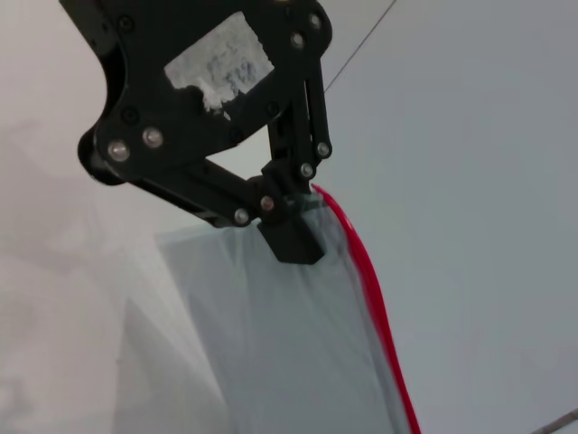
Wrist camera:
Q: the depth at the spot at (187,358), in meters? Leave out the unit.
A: 0.250
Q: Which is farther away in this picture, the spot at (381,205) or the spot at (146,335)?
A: spot at (381,205)
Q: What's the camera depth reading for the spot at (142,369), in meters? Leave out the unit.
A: 0.239
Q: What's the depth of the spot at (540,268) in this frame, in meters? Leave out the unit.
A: 0.258
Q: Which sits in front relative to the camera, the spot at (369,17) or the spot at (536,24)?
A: spot at (536,24)
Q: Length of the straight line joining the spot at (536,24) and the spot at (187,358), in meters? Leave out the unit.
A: 0.235
